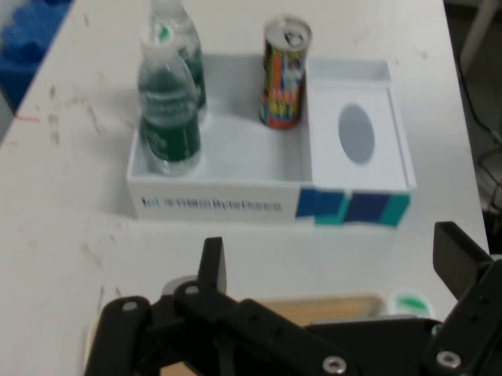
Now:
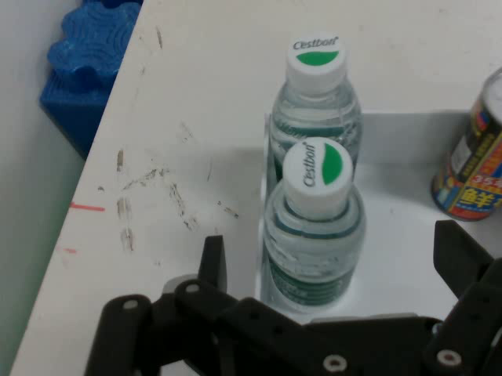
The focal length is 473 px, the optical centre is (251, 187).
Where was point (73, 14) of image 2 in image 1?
[23, 9]
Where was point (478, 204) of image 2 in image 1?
[280, 115]
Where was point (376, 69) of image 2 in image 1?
[235, 47]
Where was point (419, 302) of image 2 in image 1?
[243, 170]
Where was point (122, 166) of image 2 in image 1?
[53, 95]
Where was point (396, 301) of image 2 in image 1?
[229, 169]
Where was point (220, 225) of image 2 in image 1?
[121, 132]
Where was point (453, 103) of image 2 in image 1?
hidden
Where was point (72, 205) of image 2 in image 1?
[17, 117]
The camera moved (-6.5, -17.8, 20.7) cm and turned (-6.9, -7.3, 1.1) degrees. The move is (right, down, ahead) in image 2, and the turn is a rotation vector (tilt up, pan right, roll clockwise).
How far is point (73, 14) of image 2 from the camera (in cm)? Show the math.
Match in image 1: (23, 9)
Lens distortion: small
Corrected for the turn = (23, 9) rotated by (6.9, 7.3, -1.1) degrees = (80, -44)
Shift in y = -44 - 14 = -58 px
Pixels from centre = -44 - 187 = -231 px
Depth = (focal length * move down - pixels from centre * move ahead) / shift = (473 * (-17.8) - (-231) * 20.7) / (-58) = (-8419.4 - (-4781.7)) / (-58) = -3637.7 / (-58) = 62.7 cm
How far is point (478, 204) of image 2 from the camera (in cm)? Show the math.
Match in image 1: (280, 115)
Lens distortion: small
Corrected for the turn = (280, 115) rotated by (6.9, 7.3, -1.1) degrees = (341, 52)
Shift in y = 52 - 204 = -152 px
Pixels from centre = 52 - 187 = -135 px
Depth = (focal length * move down - pixels from centre * move ahead) / shift = (473 * (-17.8) - (-135) * 20.7) / (-152) = (-8419.4 - (-2794.5)) / (-152) = -5624.9 / (-152) = 37.0 cm
